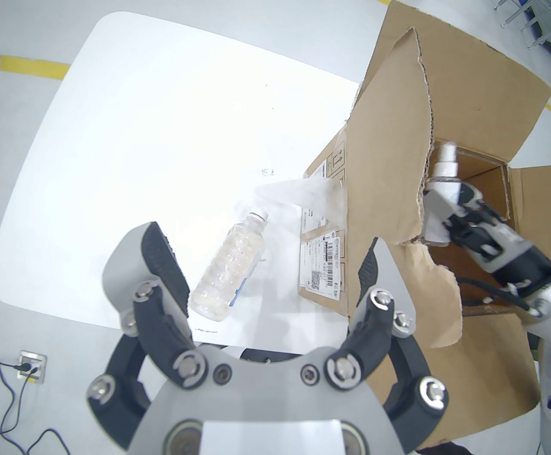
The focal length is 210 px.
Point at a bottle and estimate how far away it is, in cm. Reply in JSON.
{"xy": [236, 260], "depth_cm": 31.5}
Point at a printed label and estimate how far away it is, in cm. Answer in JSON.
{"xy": [320, 255], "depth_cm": 28.8}
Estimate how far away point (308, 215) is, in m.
0.346
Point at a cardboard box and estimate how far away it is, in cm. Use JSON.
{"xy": [410, 81], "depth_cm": 12.9}
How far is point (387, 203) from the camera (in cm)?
14.3
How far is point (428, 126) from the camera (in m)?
0.123
